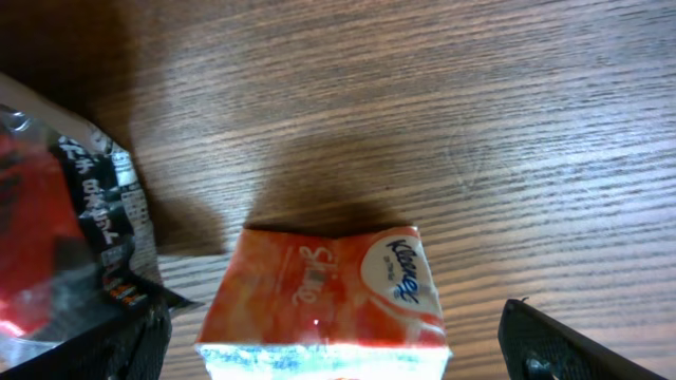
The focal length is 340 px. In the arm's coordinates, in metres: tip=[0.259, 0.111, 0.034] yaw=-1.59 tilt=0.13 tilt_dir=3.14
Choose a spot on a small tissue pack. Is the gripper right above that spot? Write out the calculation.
Small tissue pack: at (322, 290)
Going straight down, the gripper lands at: (335, 214)
Offset right in the image ~ -0.004 m
Offset up in the image ~ -0.007 m
Image right, in the arm's axes = (cos(yaw), sin(yaw)) = (cos(-1.59), sin(-1.59)) = (-0.019, -1.000)
Image up, in the arm's axes = (-sin(yaw), cos(yaw)) = (1.000, -0.019)
Move = offset right * image right + offset up * image up = -0.004 * (-0.019, -1.000) + (-0.007) * (1.000, -0.019) = (-0.007, 0.004) m
Target = tip + move = (0.259, 0.111) + (-0.007, 0.004) = (0.252, 0.115) m
Distance to move = sqrt((-0.007)**2 + 0.004**2) = 0.008 m
Lined up (within 0.02 m)? 0.008 < 0.02, so yes
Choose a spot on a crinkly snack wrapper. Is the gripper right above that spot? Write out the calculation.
Crinkly snack wrapper: at (63, 232)
Going straight down, the gripper lands at: (335, 214)
Offset right in the image ~ -0.086 m
Offset up in the image ~ 0.010 m (measured in the arm's xy plane; from this camera angle, the point appears below the landing spot)
Image right, in the arm's axes = (cos(yaw), sin(yaw)) = (cos(-1.59), sin(-1.59)) = (-0.019, -1.000)
Image up, in the arm's axes = (-sin(yaw), cos(yaw)) = (1.000, -0.019)
Move = offset right * image right + offset up * image up = -0.086 * (-0.019, -1.000) + 0.010 * (1.000, -0.019) = (0.012, 0.086) m
Target = tip + move = (0.259, 0.111) + (0.012, 0.086) = (0.271, 0.197) m
Distance to move = sqrt(0.012**2 + 0.086**2) = 0.087 m
Lined up (within 0.02 m)? 0.087 >= 0.02, so no
